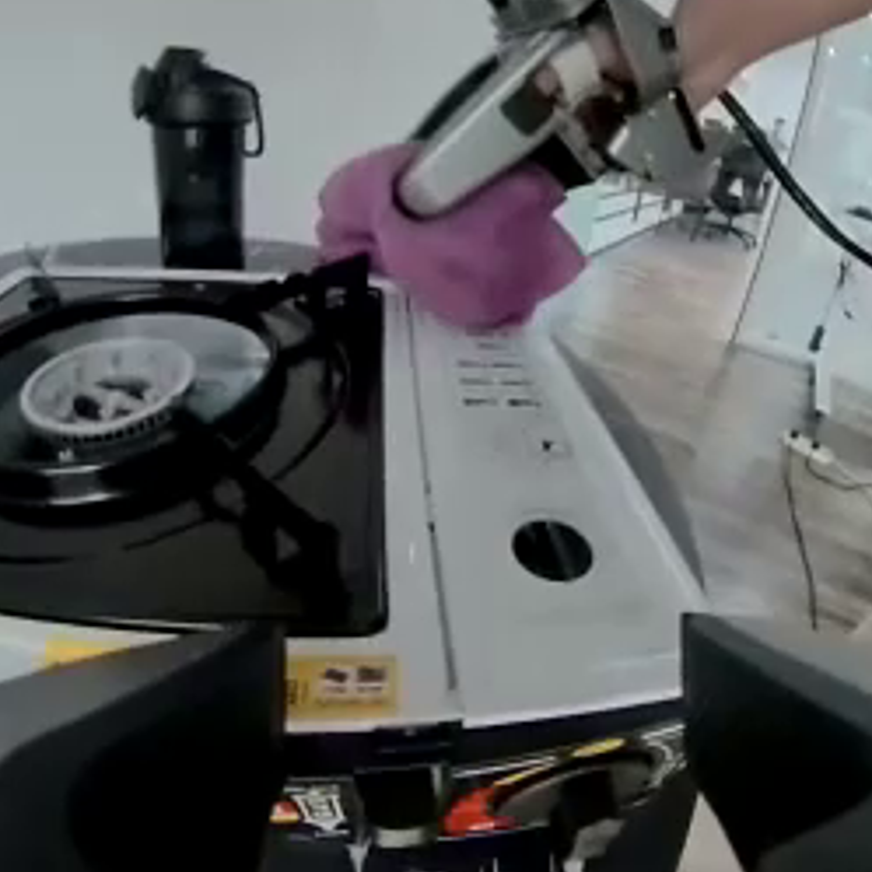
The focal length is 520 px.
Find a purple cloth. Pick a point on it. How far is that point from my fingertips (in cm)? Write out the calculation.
Where the fingertips would meet: pixel (529, 611), depth ≈ 11.0 cm
Purple cloth: pixel (488, 257), depth ≈ 24.0 cm
Ahead = object depth - fingertip depth = 24.0 - 11.0 = 13.0 cm
Right of the fingertips ≈ -1.0 cm
Down from the fingertips ≈ -10.5 cm
Distance = sqrt(ahead^2 + right^2 + down^2) = sqrt(13.0^2 + (-1.0)^2 + (-10.5)^2) = 16.7 cm
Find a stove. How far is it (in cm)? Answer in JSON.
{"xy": [404, 569], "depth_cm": 12.9}
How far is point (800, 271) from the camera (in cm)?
224.7
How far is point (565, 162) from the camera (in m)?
0.271
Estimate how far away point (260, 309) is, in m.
0.232
